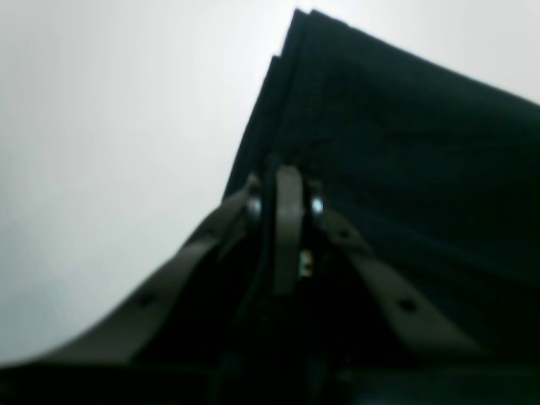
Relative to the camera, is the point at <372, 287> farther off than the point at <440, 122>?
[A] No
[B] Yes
[A] No
